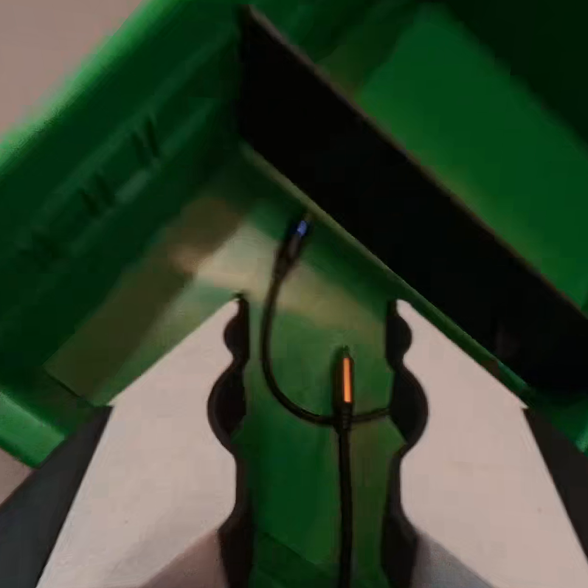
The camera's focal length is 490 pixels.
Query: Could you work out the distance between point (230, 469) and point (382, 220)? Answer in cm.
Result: 14.5
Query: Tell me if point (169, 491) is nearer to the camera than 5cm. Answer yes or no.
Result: No.
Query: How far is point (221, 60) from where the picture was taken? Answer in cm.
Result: 17.1
